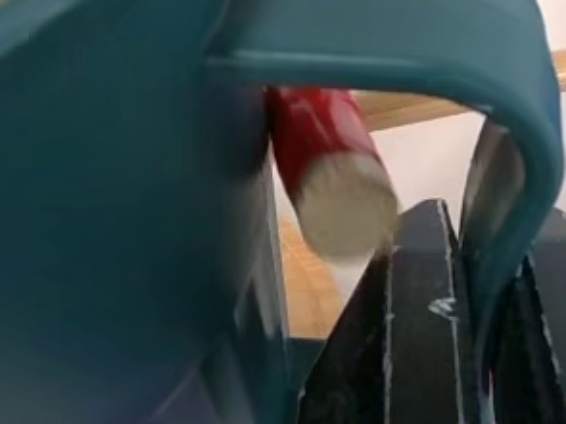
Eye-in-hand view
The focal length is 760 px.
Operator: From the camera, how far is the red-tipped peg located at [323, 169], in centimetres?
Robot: 7.7 cm
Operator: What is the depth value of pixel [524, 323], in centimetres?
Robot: 6.7 cm
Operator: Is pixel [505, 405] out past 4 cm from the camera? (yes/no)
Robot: yes
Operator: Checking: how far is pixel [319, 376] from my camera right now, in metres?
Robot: 0.068 m
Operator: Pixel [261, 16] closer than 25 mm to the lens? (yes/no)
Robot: no
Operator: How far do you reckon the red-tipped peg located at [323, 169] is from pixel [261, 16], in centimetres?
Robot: 2.1 cm
